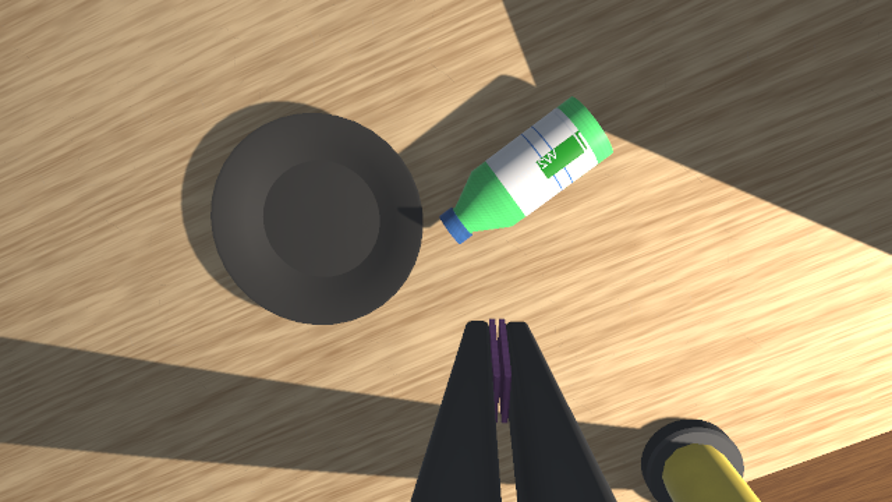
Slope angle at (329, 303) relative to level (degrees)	27
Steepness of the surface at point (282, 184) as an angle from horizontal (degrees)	1
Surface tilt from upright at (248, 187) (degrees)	64
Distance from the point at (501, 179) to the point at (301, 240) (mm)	192
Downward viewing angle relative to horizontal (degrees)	79
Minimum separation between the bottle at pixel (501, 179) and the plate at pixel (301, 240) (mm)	15
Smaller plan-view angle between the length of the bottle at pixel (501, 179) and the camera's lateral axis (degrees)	37
